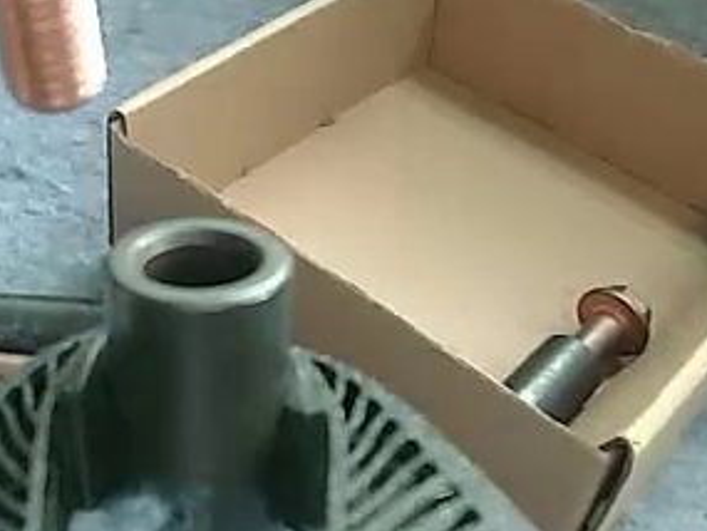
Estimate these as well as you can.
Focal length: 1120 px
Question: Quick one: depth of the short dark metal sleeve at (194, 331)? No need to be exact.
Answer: approximately 4 in

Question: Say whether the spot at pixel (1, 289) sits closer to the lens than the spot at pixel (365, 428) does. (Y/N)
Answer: N

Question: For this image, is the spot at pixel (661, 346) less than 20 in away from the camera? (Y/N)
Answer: Y

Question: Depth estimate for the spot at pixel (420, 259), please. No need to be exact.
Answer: approximately 13 in

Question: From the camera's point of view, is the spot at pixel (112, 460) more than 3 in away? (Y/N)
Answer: Y

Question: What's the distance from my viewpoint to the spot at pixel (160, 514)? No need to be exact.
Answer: approximately 4 in

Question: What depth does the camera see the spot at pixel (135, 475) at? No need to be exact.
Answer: approximately 4 in

